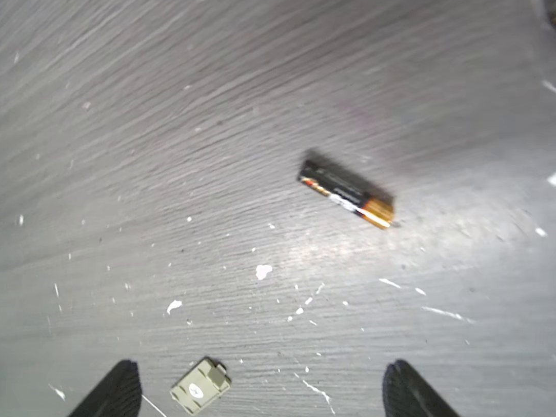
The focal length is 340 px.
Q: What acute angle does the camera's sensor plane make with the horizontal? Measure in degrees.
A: 32
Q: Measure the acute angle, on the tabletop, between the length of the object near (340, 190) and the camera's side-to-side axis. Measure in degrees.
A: 25
